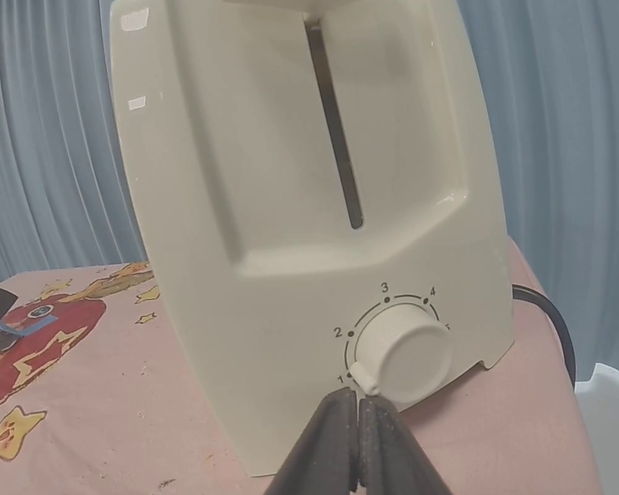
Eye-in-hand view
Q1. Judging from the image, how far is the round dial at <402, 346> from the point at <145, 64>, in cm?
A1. 9.9 centimetres

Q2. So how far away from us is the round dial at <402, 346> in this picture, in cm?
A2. 8.4 centimetres

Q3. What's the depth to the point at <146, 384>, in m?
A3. 0.179 metres

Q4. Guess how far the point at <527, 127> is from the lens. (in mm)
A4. 590 millimetres

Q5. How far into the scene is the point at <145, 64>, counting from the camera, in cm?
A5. 6.9 centimetres

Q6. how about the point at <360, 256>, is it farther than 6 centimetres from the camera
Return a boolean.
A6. True

